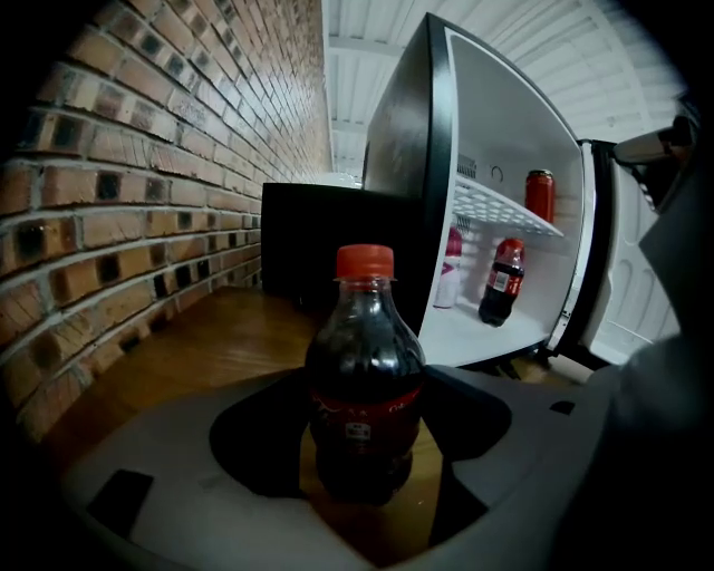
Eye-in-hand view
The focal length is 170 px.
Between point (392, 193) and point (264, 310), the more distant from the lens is point (264, 310).
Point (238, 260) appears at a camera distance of 50.6 cm.
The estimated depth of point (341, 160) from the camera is 300.7 cm.
